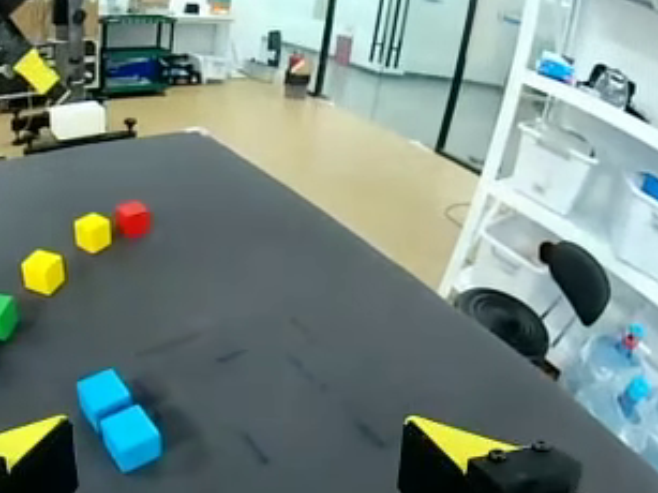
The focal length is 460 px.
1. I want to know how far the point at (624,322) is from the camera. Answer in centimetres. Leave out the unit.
142.5
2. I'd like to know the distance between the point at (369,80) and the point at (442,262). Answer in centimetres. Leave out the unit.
227.4
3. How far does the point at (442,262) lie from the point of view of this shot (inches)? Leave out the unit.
83.5
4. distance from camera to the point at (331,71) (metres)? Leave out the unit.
4.053
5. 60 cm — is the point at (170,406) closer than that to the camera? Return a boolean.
True
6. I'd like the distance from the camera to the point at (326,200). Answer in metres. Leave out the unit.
2.425
